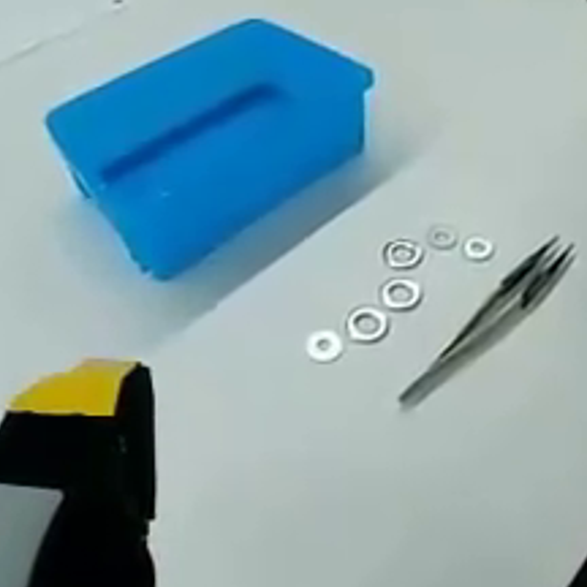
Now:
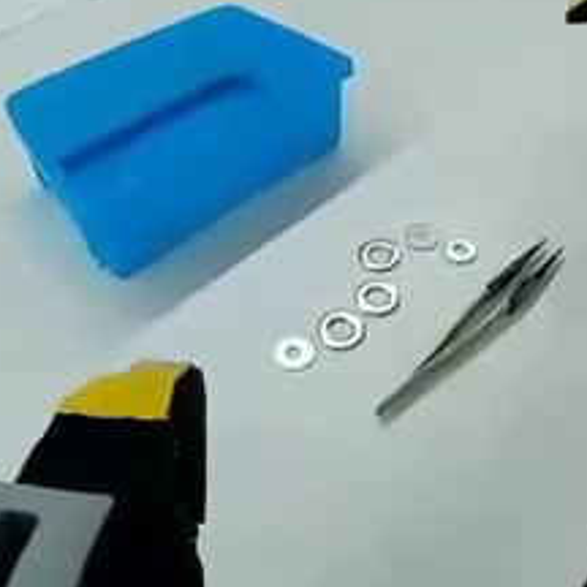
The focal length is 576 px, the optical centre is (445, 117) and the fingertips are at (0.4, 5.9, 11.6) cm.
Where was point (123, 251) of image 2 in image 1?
[163, 255]
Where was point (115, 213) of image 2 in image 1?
[154, 220]
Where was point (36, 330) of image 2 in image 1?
[75, 333]
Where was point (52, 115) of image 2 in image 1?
[90, 129]
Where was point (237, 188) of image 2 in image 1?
[268, 195]
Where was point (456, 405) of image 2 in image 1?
[473, 393]
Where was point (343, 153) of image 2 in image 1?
[367, 159]
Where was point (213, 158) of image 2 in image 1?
[245, 169]
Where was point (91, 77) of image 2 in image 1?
[125, 92]
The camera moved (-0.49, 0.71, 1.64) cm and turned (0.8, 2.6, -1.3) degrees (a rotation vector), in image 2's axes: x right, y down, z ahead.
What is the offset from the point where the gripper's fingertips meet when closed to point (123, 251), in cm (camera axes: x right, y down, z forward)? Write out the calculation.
Match in image 1: (163, 255)
Lens distortion: too large to triangulate
Depth by eye ≈ 22.0 cm
Right of the camera ≈ -14.2 cm
Down from the camera ≈ 5.9 cm
Offset = (right, down, depth) - fingertips = (-14.2, 5.9, 22.0) - (0.4, 5.9, 11.6) = (-14.6, 0.0, 10.4) cm
Would the fingertips close on that exact spot? no
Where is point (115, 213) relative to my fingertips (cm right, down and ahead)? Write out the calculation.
Match in image 1: (154, 220)
Lens distortion: too large to triangulate
Depth by eye ≈ 21.0 cm
Right of the camera ≈ -13.8 cm
Down from the camera ≈ 4.0 cm
Offset = (right, down, depth) - fingertips = (-13.8, 4.0, 21.0) - (0.4, 5.9, 11.6) = (-14.2, -1.9, 9.4) cm
Would the fingertips close on that exact spot? no
